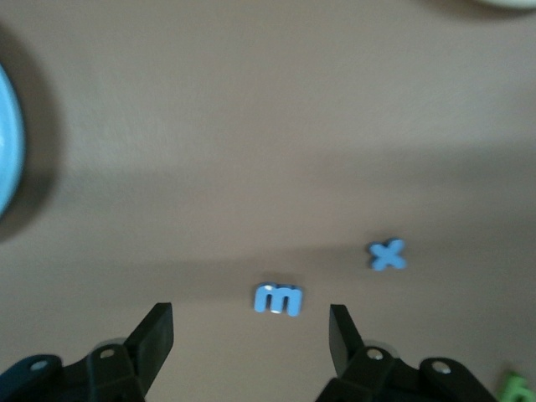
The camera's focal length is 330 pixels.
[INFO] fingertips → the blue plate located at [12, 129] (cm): 21.1
